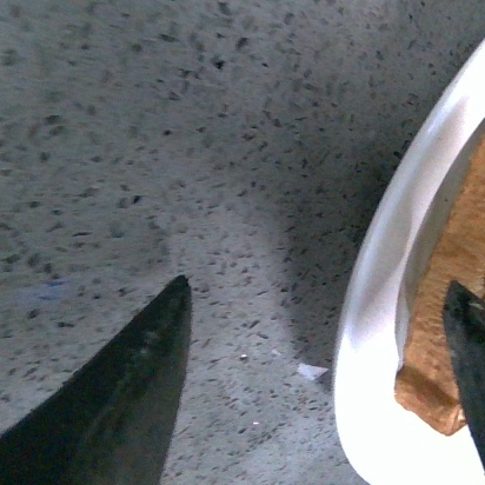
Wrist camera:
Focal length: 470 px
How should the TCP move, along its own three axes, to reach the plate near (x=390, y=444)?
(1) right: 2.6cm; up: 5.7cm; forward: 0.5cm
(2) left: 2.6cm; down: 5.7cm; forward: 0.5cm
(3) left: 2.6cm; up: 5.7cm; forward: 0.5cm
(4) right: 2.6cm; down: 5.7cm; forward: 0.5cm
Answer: 4
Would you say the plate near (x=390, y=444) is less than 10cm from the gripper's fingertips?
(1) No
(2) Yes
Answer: 2
